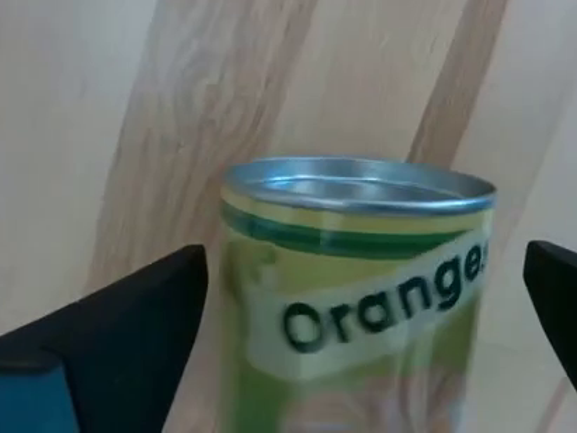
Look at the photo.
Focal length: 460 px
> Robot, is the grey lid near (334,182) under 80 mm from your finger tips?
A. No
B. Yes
B
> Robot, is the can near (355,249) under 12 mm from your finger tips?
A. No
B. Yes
A
